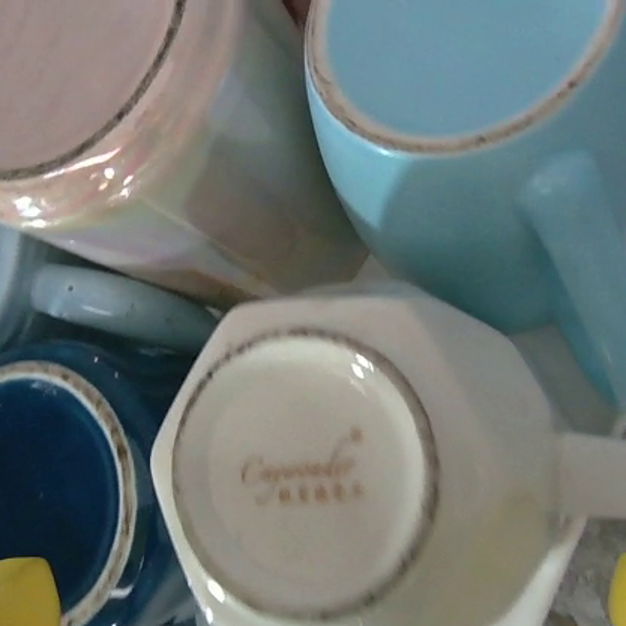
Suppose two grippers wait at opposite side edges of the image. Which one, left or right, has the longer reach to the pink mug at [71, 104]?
right
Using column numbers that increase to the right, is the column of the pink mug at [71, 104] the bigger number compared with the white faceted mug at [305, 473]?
no
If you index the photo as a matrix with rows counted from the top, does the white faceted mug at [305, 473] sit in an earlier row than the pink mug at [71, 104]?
no
